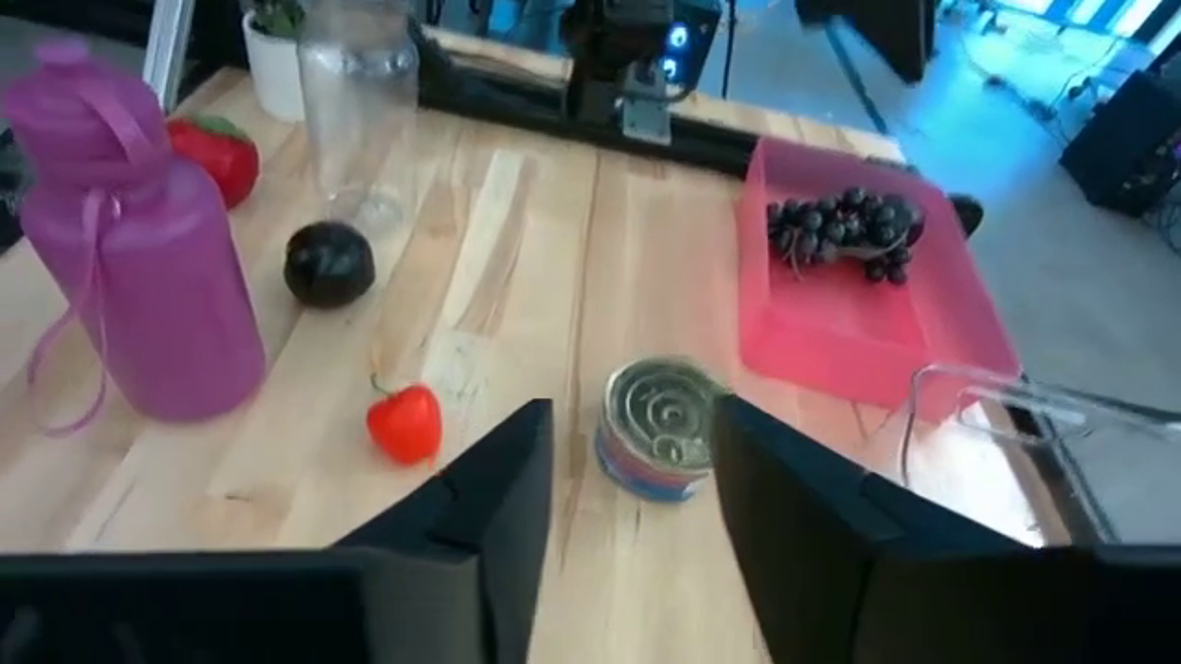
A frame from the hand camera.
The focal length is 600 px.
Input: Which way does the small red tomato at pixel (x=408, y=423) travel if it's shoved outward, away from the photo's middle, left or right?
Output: Left
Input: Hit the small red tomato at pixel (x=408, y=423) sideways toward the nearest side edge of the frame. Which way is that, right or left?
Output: Left
